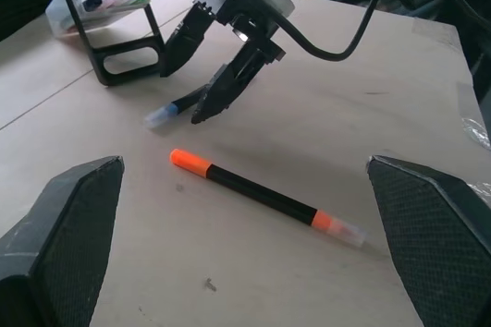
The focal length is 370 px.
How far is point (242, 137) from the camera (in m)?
0.300
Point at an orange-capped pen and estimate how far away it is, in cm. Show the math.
Location: (319, 220)
Edges: (171, 152), (364, 240)
Span in pixels = √((364 − 171)² + (240 − 152)²) = 212 px
Actual span ≈ 14.2 cm
Depth = focal length × actual span ÷ span in pixels = 370 × 14.2 ÷ 212 = 24.8 cm
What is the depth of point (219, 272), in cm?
20.2
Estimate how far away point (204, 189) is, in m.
0.252
